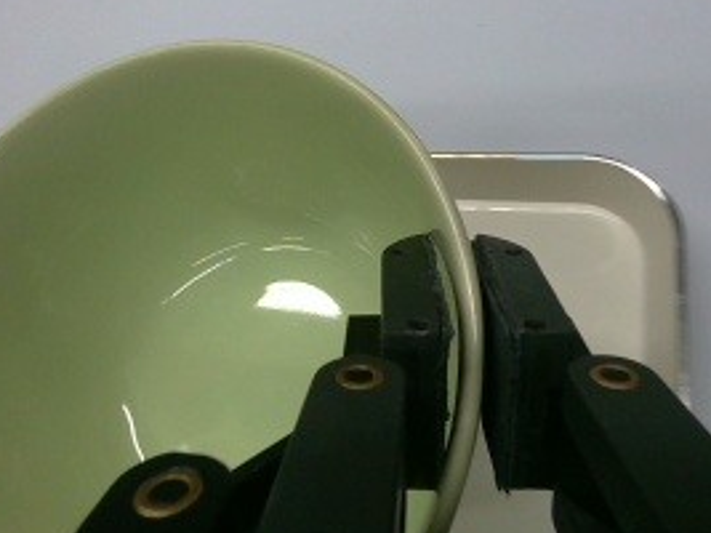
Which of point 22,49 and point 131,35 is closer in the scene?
point 131,35

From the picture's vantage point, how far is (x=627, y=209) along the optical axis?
17.8 centimetres

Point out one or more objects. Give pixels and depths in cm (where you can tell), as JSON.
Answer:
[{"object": "pale green bowl", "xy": [169, 329]}, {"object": "small white tray", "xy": [616, 241], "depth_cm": 18.0}]

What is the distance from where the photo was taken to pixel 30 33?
1.183 ft

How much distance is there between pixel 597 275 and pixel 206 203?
0.399 feet

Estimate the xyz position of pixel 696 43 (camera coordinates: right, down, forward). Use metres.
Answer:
(0.128, -0.084, 0.205)

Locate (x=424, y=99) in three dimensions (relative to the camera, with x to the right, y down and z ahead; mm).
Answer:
(29, -69, 235)

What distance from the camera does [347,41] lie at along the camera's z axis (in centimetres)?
26.6

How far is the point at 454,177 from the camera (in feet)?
0.655

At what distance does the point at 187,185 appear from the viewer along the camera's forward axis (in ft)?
0.393

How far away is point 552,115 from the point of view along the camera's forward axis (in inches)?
8.31

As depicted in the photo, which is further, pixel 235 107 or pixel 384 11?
pixel 384 11

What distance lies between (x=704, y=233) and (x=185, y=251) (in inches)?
6.04

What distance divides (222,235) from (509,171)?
104mm

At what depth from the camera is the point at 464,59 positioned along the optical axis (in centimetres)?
23.8

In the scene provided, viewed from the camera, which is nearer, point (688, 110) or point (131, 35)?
point (688, 110)

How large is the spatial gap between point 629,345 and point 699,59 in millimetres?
115

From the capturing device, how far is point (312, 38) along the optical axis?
0.276m
